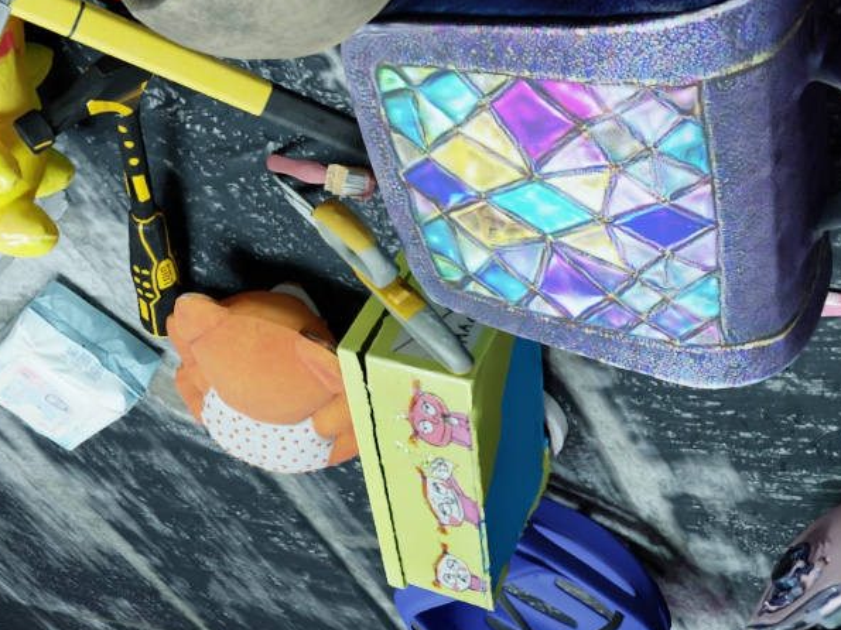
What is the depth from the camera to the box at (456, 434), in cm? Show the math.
Edges: (447, 313), (472, 605)
True span across the view ~ 17.7 cm
Span in pixels = sqrt((472 - 447)**2 + (605 - 313)**2) = 293 px
Focal length ~ 1300 px
Distance from the camera = focal length * true span / span in pixels = 1300 * 17.7 / 293 = 78.5 cm
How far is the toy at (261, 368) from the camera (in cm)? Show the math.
Edges: (174, 379), (343, 379)
True span across the view ~ 11.5 cm
Span in pixels = 343 - 174 = 169 px
Distance from the camera = focal length * true span / span in pixels = 1300 * 11.5 / 169 = 88.5 cm
